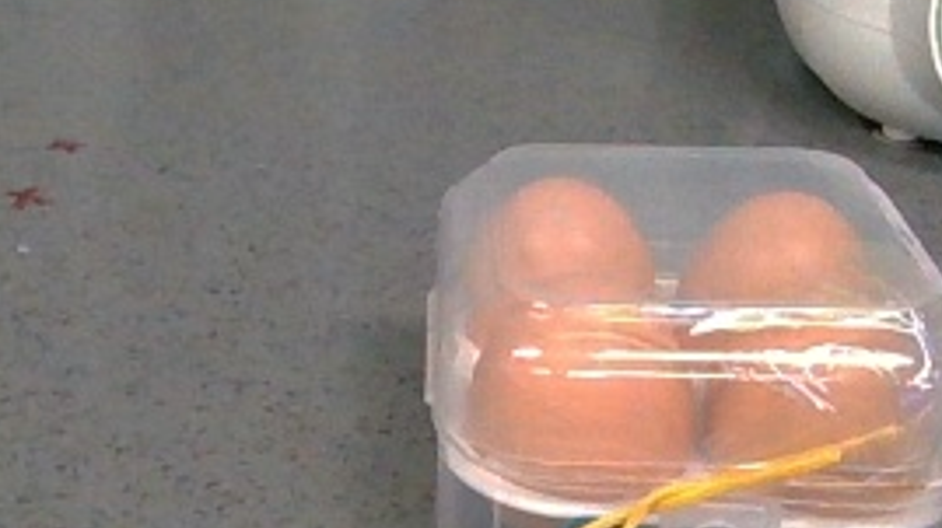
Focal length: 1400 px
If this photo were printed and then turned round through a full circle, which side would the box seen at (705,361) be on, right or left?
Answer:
Right
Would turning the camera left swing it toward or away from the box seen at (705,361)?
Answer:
Away from
